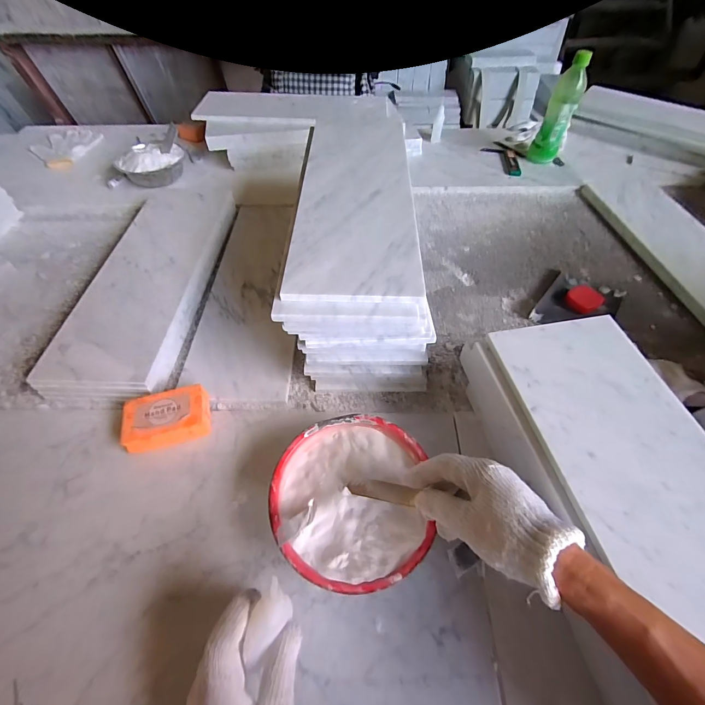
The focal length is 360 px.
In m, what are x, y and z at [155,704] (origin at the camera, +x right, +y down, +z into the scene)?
(-0.168, 0.300, 0.303)

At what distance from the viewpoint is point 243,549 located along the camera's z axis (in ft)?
1.218

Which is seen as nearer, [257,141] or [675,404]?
[675,404]

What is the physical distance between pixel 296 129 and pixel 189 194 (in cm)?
31.4

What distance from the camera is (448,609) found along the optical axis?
1.128ft

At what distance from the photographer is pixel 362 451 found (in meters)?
0.399

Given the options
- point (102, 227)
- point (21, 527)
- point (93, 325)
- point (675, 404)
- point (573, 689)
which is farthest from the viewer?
point (102, 227)

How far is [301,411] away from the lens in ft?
1.558

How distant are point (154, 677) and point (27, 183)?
105.8 centimetres

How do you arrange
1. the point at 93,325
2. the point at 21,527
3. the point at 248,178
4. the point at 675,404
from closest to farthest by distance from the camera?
the point at 675,404, the point at 21,527, the point at 93,325, the point at 248,178

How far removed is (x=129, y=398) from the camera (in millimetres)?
454

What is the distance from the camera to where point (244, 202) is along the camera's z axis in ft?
2.558

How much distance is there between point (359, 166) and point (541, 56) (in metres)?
2.137

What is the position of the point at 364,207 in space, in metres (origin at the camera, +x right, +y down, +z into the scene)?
(0.016, -0.191, 0.471)

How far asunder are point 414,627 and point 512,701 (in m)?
0.095

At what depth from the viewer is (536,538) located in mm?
244

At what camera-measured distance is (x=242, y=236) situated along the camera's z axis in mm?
695

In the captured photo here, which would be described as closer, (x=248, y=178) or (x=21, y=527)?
(x=21, y=527)

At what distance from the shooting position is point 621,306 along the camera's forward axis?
600 mm

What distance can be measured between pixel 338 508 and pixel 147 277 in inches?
18.56

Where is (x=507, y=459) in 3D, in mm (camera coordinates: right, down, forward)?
(171, 119, 393)

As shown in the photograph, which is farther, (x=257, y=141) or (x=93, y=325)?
(x=257, y=141)

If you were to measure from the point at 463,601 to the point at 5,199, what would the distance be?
1.048 metres
